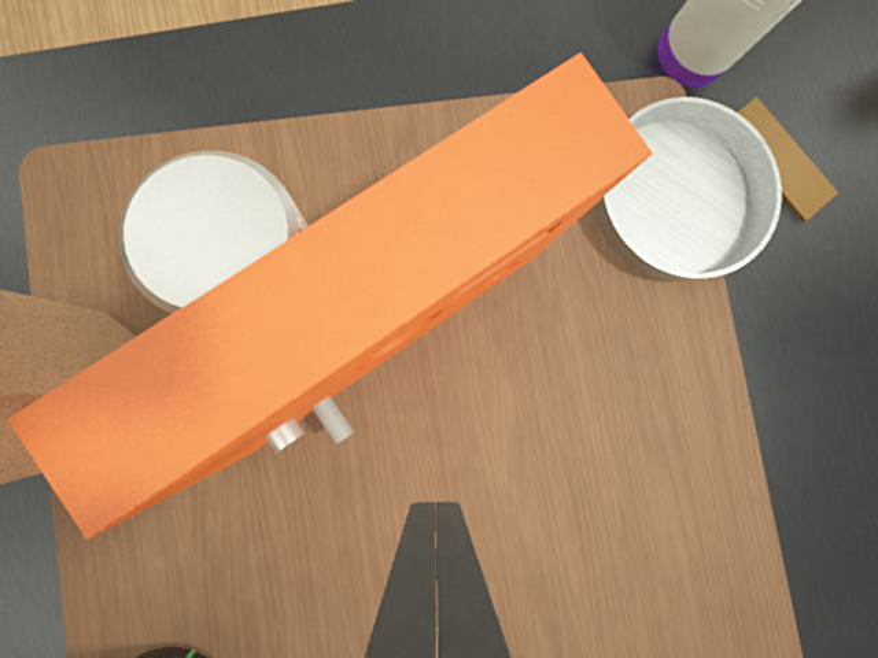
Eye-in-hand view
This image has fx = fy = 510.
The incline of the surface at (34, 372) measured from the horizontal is 90°.
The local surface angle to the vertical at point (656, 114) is 9°.
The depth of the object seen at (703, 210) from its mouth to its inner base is 2.1 centimetres.
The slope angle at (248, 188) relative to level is 0°.
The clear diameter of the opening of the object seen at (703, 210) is 11.2 centimetres.
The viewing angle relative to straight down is 7°.
